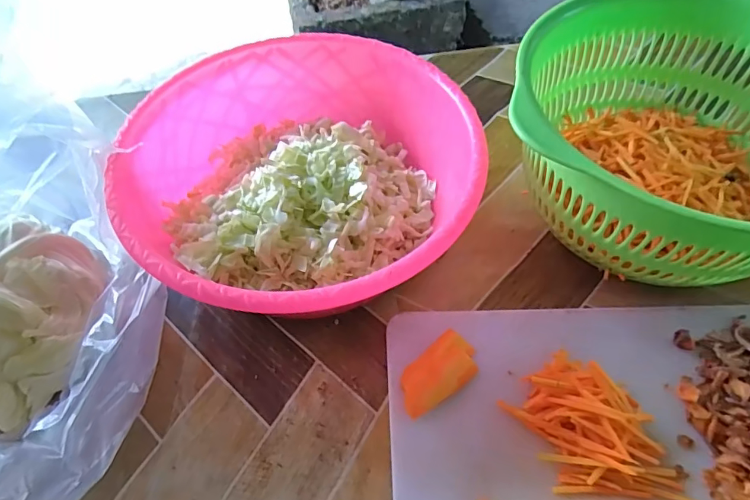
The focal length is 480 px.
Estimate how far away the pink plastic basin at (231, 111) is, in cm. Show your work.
Edge pixels: (103, 175), (487, 175)
Real size ~ 28.1 cm
Size in pixels = 487 - 103 = 384 px
Distance from the camera = focal length * real size / size in pixels = 480 * 28.1 / 384 = 35.1 cm
